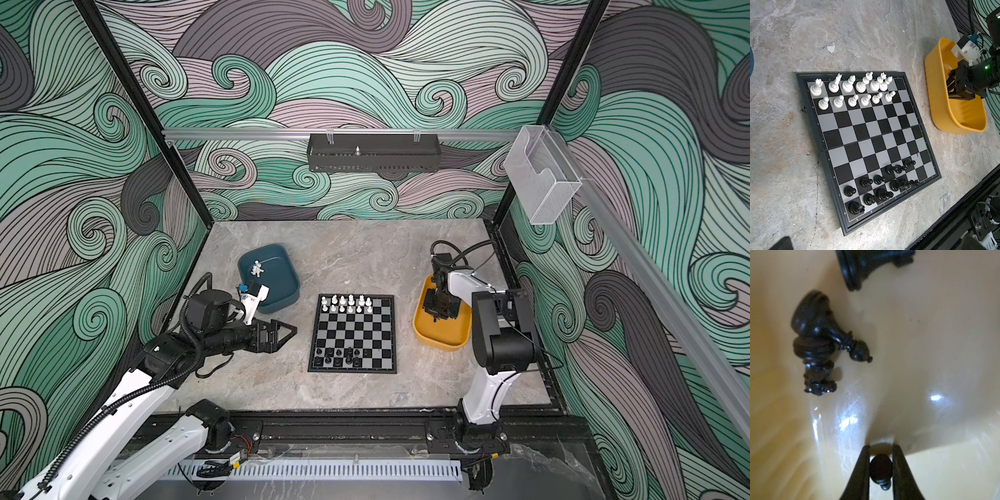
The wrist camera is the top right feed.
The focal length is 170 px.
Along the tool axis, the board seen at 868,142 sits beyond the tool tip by 22.4 centimeters.
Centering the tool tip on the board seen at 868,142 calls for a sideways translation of 1.2 centimeters left.
